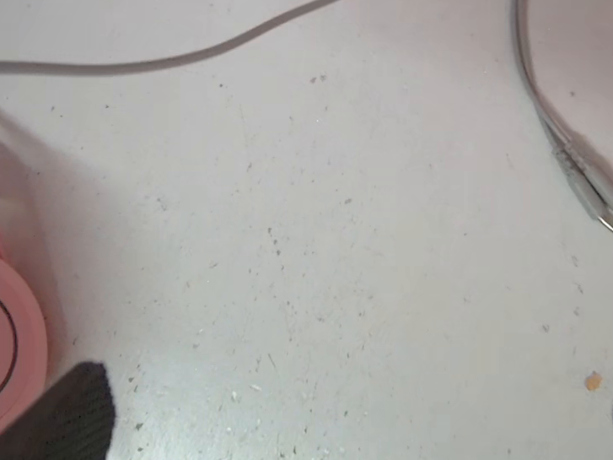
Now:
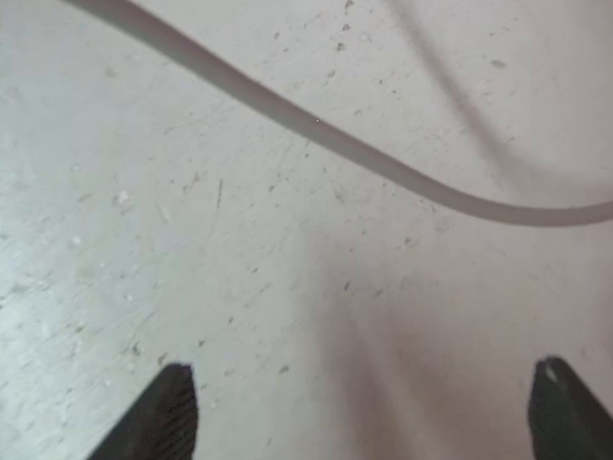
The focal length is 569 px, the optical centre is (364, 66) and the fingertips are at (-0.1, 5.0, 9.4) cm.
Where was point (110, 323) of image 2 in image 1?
[264, 453]
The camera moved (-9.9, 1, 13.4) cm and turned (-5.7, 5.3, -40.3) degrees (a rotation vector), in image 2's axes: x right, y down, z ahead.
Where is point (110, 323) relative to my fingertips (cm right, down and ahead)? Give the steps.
In image 1: (264, 453)
Lens distortion: small, but non-square pixels can throw off triangulation
Depth by eye ≈ 13.6 cm
Right of the camera ≈ -6.1 cm
Down from the camera ≈ 5.7 cm
Offset = (right, down, depth) - fingertips = (-6.1, 5.7, 13.6) - (-0.1, 5.0, 9.4) = (-6.0, 0.7, 4.2) cm
Is that point where the fingertips would close? no
